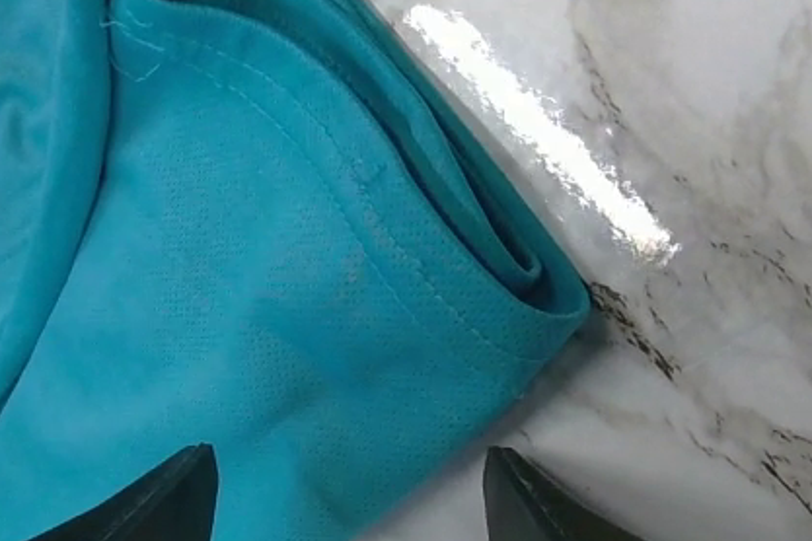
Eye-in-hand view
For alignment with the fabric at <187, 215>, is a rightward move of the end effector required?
no
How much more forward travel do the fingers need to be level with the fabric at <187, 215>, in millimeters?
62 millimeters
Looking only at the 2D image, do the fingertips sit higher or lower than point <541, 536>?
higher
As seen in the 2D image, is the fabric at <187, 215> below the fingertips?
no
